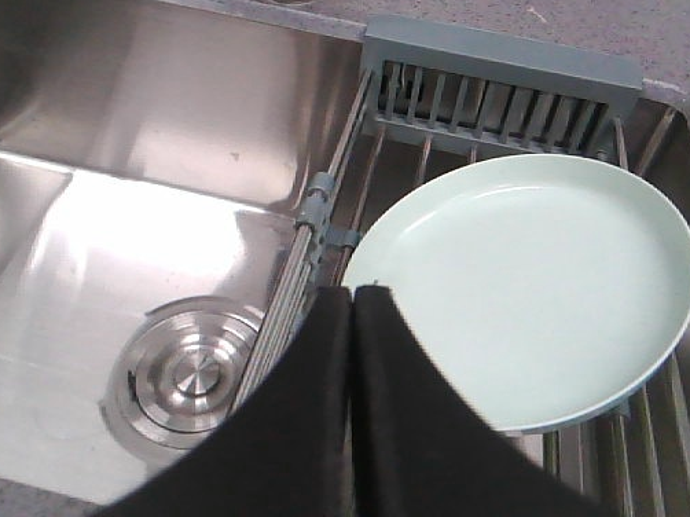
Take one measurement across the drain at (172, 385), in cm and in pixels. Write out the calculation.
Physical size ≈ 12.8 cm
Endpoints: (146, 459), (205, 298)
Size in the image = √((205 - 146)² + (459 - 298)²) = 171 px
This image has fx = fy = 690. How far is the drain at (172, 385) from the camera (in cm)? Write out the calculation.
Depth = focal length · physical size / size in the image = 690 · 12.8 / 171 = 51.6 cm
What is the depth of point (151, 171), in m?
0.622
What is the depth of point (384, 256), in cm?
41.5
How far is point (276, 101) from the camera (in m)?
0.547
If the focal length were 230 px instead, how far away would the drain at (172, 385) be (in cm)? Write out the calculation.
Depth = focal length · physical size / size in the image = 230 · 12.8 / 171 = 17.2 cm
